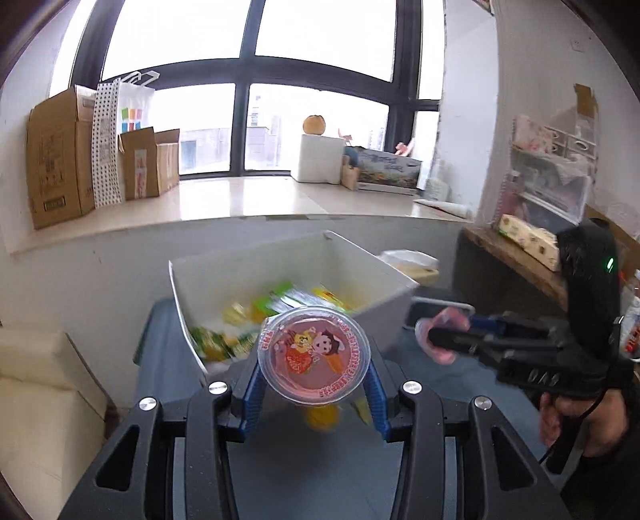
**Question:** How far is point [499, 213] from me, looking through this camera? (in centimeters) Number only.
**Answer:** 68.5

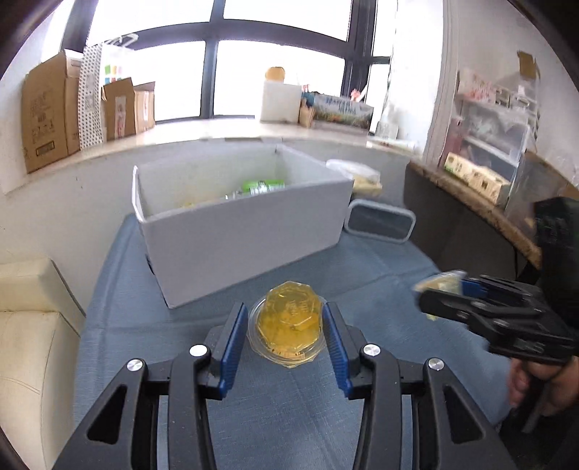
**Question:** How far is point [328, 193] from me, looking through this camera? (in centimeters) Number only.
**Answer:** 29.0

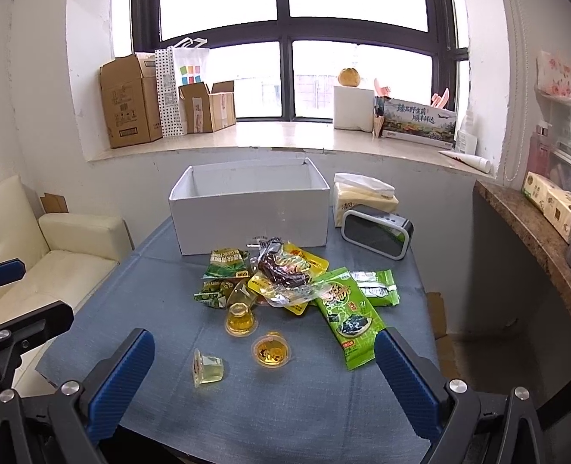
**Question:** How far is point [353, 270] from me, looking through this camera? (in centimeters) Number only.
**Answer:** 45.4

